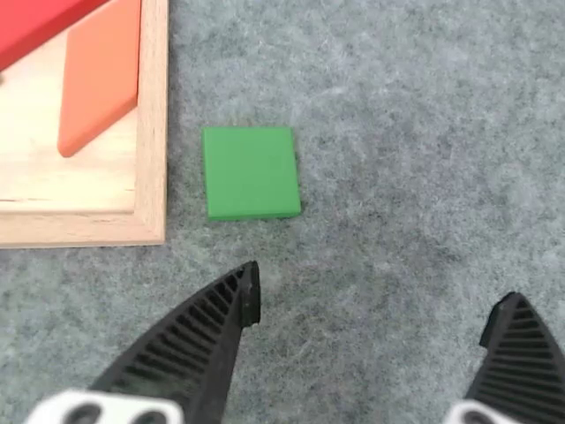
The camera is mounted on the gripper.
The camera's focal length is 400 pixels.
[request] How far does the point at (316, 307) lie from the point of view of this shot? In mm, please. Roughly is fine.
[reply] 156 mm
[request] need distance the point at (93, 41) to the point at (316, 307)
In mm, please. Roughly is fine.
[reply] 133 mm
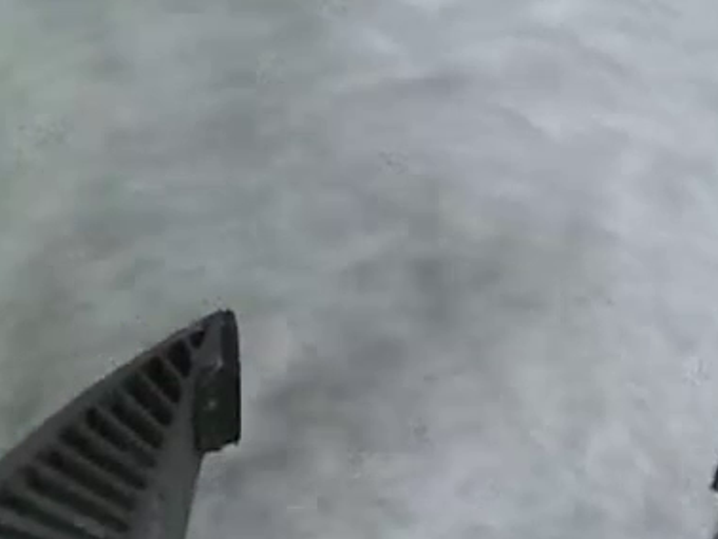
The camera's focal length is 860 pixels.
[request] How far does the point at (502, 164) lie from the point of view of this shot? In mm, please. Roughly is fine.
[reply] 176 mm
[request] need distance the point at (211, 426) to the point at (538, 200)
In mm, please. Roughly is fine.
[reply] 91 mm
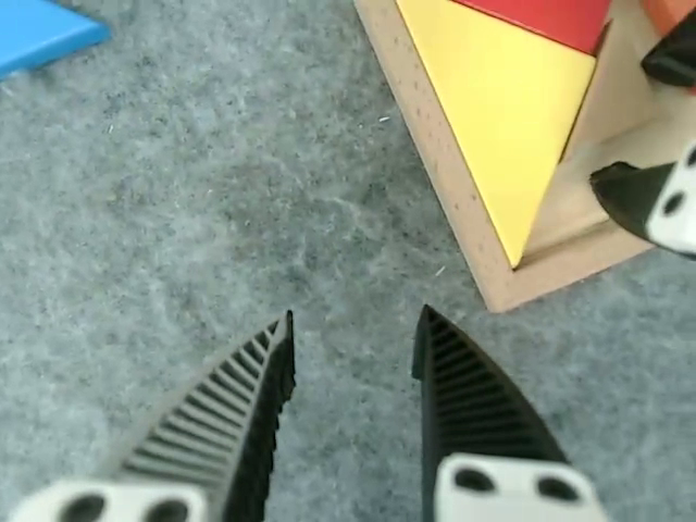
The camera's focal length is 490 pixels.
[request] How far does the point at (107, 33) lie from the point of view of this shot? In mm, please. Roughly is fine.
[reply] 151 mm
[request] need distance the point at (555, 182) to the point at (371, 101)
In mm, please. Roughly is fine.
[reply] 59 mm
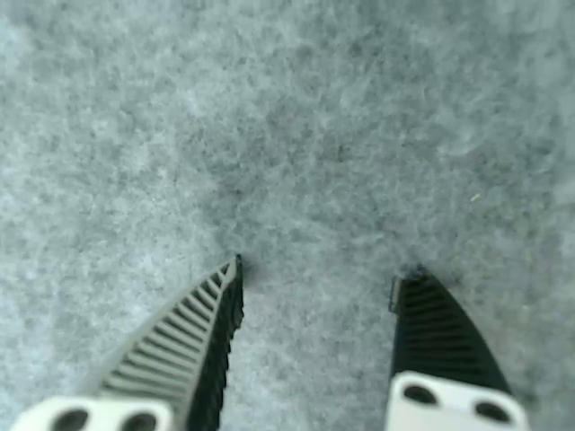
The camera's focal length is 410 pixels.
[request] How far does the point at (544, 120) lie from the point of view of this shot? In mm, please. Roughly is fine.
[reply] 106 mm
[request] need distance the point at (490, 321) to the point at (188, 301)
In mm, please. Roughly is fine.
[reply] 90 mm
